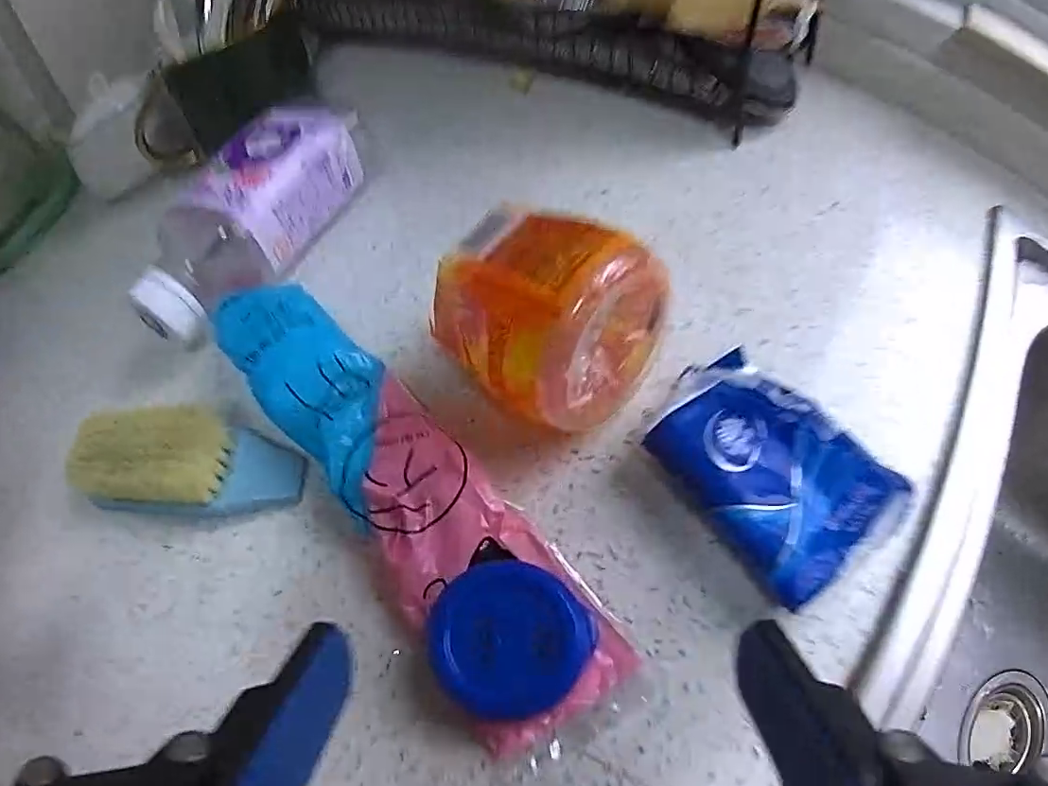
Is the blue lid at (512, 640)'s width bigger than 6 centimeters? (yes/no)

no

How much is the distance from the blue wrapper at (790, 491) to the blue lid at (512, 640)? Answer in a sentence.

The estimated distance from the blue lid at (512, 640) to the blue wrapper at (790, 491) is 8.7 centimeters.

Estimate the distance from the camera to the blue lid at (512, 640). Answer in a sentence.

In camera coordinates, the blue lid at (512, 640) has a depth of 14.4 centimeters.

